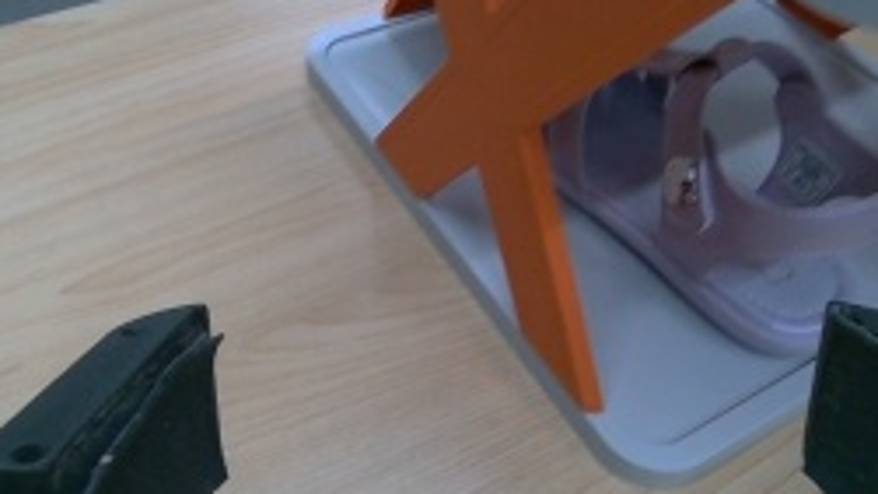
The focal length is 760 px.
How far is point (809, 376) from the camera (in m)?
0.252
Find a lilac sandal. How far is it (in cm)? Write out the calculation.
Location: (743, 243)
Opposite edges: (654, 268), (813, 81)
Size in pixels = sqrt((813 - 654)**2 + (268 - 81)**2) = 245 px
True size ~ 8.3 cm
Distance = focal length * true size / size in pixels = 760 * 8.3 / 245 = 25.7 cm
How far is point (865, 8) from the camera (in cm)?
11.1
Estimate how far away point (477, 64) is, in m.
0.214
